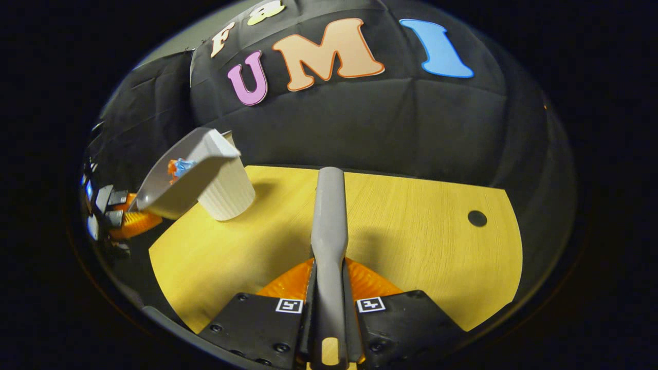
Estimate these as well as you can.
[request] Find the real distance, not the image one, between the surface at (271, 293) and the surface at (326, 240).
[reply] 62 millimeters
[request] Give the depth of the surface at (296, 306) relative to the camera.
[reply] 63 millimeters
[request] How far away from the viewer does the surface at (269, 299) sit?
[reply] 65 millimeters
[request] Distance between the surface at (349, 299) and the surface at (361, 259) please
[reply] 217 millimeters
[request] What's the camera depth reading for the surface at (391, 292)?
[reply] 78 millimeters
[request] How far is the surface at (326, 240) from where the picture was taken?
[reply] 121 millimeters
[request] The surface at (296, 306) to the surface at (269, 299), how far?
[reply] 16 millimeters
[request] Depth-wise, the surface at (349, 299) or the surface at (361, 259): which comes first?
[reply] The surface at (349, 299)
